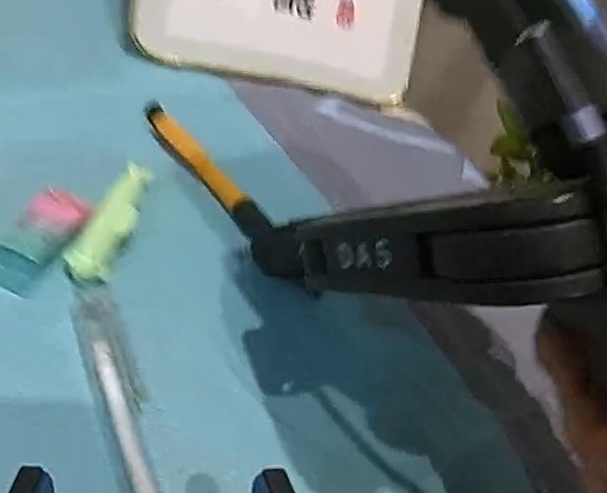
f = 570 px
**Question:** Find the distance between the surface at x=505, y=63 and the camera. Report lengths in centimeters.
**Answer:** 10.8

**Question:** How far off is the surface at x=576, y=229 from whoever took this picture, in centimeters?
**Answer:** 9.5

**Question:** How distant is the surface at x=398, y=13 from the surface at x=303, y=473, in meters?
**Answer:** 0.320

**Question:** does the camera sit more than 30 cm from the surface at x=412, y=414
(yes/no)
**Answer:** no

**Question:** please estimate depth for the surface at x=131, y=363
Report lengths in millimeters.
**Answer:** 168

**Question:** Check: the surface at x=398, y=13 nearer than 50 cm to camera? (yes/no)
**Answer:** yes

